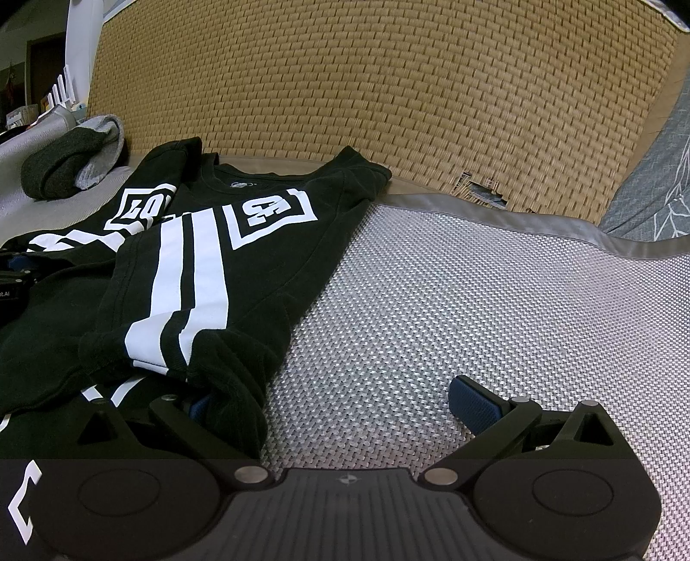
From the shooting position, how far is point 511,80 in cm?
22.6

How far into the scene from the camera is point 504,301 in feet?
0.62

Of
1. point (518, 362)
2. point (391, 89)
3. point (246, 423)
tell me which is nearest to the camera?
point (246, 423)

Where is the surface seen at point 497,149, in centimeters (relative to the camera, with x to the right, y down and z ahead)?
(14.4, -15.3, 26.3)

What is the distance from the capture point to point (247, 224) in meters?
0.22

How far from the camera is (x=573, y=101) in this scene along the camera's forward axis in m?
0.21

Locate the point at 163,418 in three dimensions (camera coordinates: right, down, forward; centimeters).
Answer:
(-4.8, 2.9, 7.0)

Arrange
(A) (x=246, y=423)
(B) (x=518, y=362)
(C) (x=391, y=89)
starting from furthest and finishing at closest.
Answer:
(C) (x=391, y=89), (B) (x=518, y=362), (A) (x=246, y=423)

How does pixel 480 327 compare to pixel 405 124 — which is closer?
pixel 480 327

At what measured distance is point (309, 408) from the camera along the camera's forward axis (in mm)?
139

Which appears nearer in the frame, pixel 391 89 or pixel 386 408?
pixel 386 408

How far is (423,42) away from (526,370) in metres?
0.31

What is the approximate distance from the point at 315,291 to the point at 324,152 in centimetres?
22.4

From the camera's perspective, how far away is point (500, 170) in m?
0.27

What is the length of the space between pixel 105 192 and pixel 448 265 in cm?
52.3

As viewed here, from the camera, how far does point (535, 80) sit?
0.705ft

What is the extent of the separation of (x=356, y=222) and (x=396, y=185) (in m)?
0.10

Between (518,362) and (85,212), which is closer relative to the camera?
(518,362)

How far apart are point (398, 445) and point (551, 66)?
1.143ft

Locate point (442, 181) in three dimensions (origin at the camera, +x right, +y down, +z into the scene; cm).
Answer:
(9.3, -12.4, 29.5)

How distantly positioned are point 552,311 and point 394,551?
19.5cm

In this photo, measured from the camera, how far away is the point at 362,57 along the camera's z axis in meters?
0.27

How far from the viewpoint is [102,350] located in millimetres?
106
